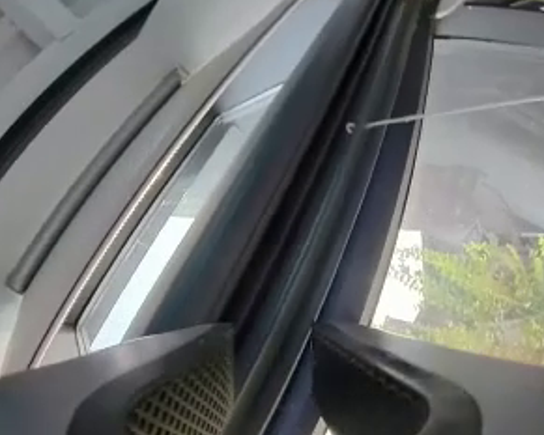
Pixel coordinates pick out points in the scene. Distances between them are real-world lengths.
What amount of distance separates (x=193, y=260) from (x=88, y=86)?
0.752 meters

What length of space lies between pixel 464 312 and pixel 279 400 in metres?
0.143

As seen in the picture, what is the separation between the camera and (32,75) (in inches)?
24.19

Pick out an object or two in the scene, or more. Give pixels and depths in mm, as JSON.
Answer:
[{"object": "dark screen bar", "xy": [339, 172], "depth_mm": 169}]

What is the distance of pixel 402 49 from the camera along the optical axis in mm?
233

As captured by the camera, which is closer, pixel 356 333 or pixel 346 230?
pixel 356 333

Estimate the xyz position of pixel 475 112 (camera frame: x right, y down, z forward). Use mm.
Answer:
(224, -111, 254)

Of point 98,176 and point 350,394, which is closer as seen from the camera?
point 350,394

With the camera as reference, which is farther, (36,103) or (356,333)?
(36,103)

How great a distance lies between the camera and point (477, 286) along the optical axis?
7.11 inches

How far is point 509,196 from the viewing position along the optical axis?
7.93 inches

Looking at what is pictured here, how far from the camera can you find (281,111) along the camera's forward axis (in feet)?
0.647

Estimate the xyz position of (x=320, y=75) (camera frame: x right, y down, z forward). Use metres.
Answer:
(0.039, -0.116, 0.210)

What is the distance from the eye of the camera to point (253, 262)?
0.150 meters

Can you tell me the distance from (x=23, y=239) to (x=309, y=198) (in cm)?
72.7

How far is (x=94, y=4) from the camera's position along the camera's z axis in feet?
2.675

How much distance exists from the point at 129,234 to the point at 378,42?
2.357ft

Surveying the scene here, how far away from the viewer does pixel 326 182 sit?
0.168 m
